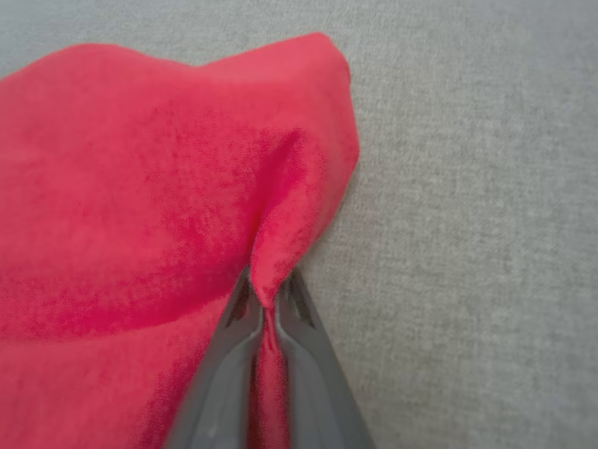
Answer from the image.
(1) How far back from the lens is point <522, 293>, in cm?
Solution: approx. 9.4 cm
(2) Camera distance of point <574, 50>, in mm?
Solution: approx. 146 mm
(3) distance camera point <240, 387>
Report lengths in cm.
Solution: approx. 6.3 cm
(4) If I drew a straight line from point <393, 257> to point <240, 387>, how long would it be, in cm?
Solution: approx. 5.7 cm
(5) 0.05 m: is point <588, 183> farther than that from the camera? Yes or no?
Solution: yes
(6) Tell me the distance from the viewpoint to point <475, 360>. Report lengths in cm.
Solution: approx. 8.7 cm
